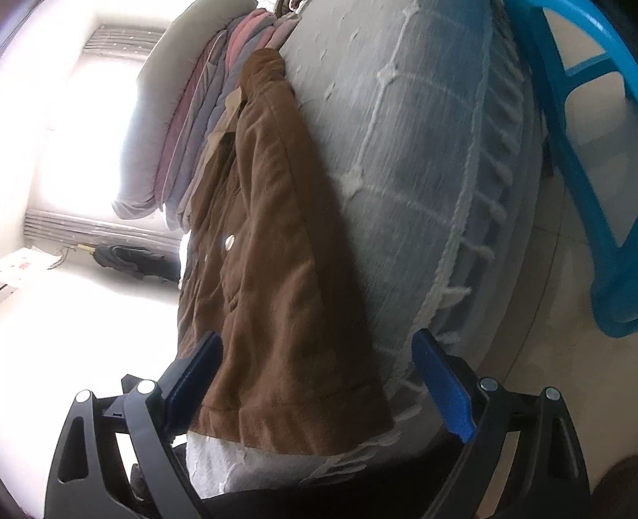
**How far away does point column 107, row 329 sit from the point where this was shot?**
51.3 in

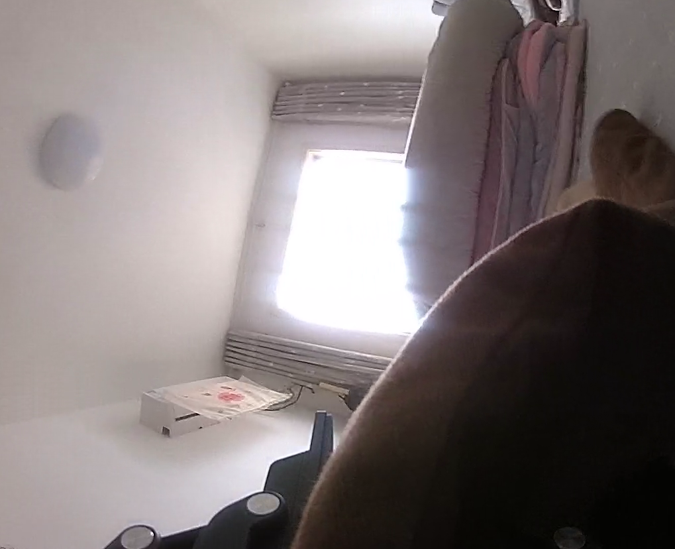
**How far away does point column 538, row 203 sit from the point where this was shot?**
33.6 in

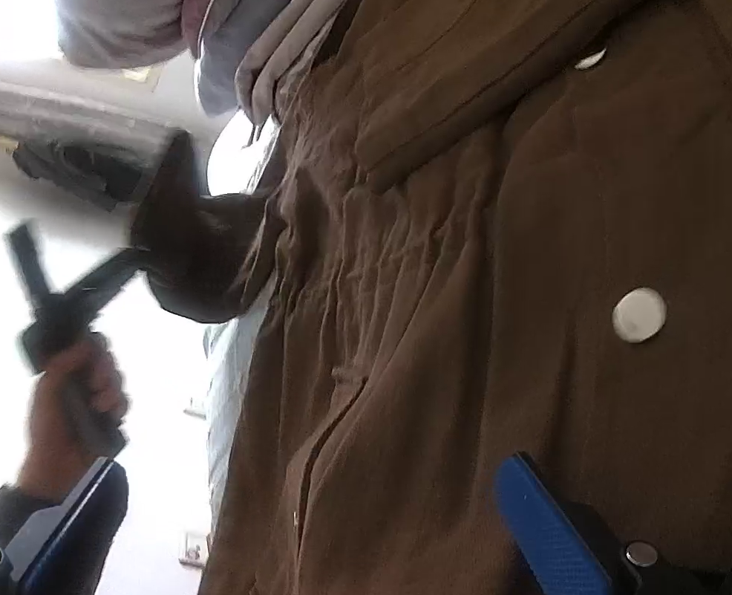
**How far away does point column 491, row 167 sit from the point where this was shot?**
8.5 in

